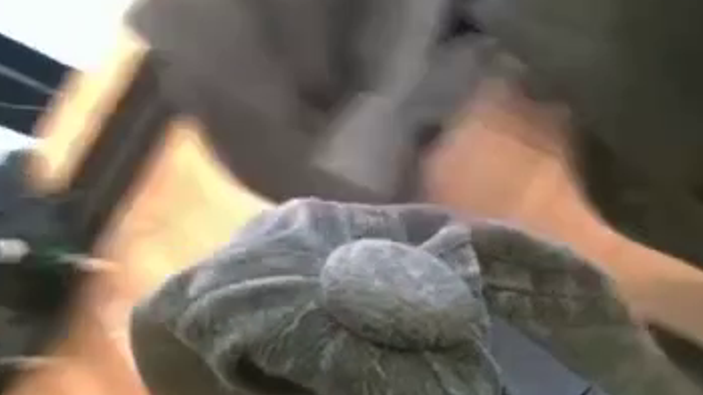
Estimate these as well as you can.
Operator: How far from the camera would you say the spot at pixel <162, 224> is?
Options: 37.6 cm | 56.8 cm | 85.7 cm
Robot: 56.8 cm
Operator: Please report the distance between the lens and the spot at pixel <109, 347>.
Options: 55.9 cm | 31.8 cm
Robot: 55.9 cm
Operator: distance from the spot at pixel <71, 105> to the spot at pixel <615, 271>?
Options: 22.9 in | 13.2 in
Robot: 22.9 in
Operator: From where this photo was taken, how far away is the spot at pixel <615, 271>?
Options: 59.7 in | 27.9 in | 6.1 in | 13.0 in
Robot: 13.0 in
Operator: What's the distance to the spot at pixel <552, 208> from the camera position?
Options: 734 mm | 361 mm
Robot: 361 mm
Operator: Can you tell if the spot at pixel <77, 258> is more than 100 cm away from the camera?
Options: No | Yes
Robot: No
